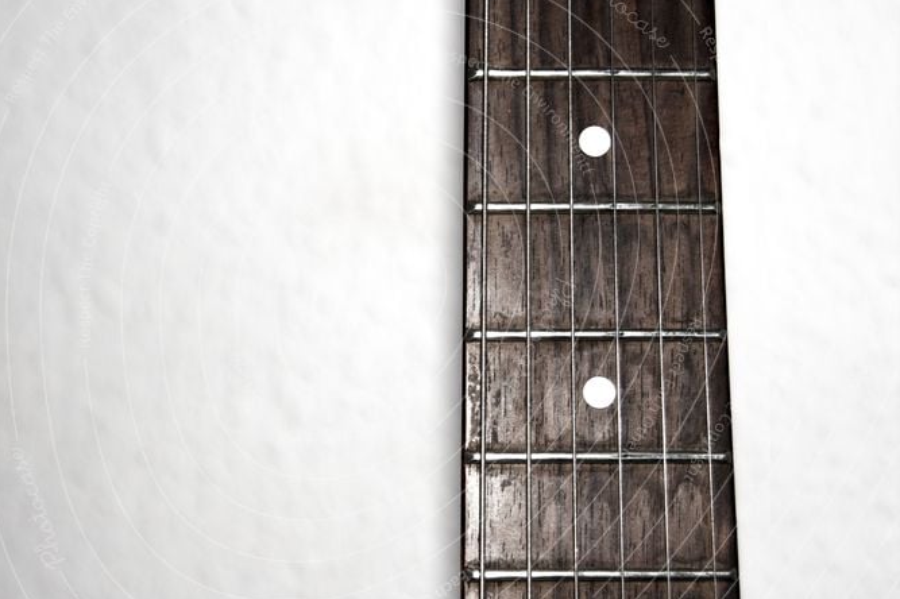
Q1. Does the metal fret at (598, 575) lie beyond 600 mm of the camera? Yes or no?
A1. no

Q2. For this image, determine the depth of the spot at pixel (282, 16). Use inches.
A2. 13.3

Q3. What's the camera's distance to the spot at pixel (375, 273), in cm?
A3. 32.9

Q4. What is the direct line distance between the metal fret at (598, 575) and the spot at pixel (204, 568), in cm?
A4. 7.8

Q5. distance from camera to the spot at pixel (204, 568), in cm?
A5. 32.3

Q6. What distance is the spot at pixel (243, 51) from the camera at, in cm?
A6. 33.8

